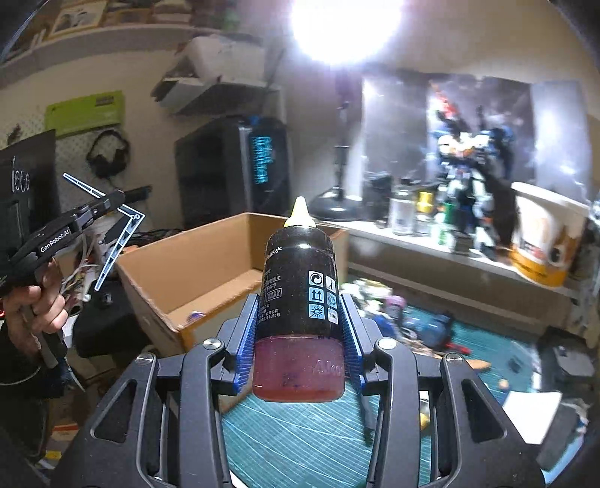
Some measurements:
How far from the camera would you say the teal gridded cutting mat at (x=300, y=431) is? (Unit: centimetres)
21.0 cm.
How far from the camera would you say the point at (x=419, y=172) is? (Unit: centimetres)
47.0 cm.
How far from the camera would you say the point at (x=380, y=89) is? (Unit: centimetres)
42.4 cm.
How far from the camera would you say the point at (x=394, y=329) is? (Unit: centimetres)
29.9 cm.
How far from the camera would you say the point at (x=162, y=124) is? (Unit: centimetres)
80.4 cm.
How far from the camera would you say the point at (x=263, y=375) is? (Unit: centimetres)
8.3 cm.
